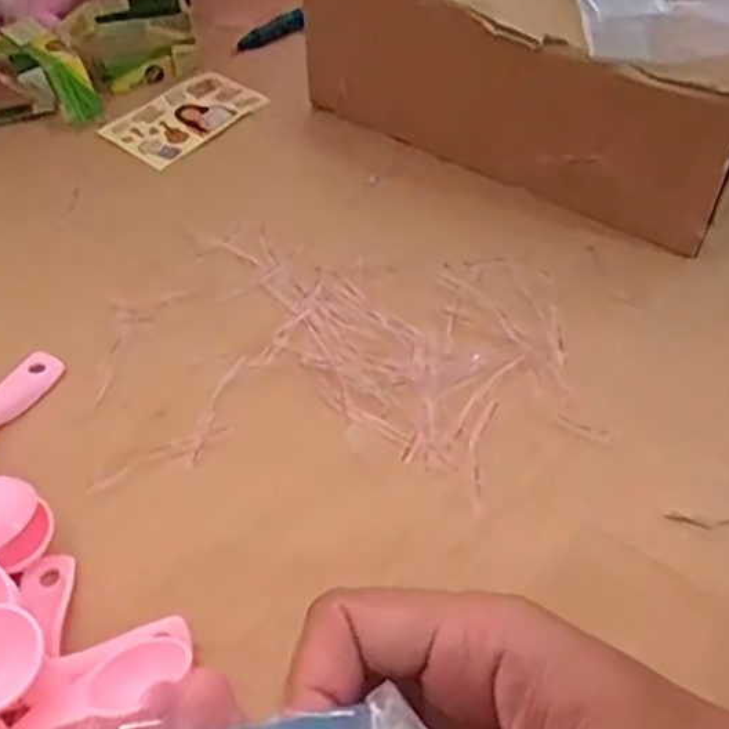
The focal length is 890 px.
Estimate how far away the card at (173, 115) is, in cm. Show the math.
Endpoints: (98, 133), (267, 98)
Actual size ~ 10.7 cm
Size in pixels = sqrt((267 - 98)**2 + (133 - 98)**2) = 173 px
Distance from the camera = focal length * actual size / size in pixels = 890 * 10.7 / 173 = 55.0 cm
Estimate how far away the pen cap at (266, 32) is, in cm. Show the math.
Endpoints: (236, 47), (304, 18)
Actual size ~ 4.9 cm
Size in pixels = sqrt((304 - 236)**2 + (47 - 18)**2) = 74 px
Distance from the camera = focal length * actual size / size in pixels = 890 * 4.9 / 74 = 58.9 cm
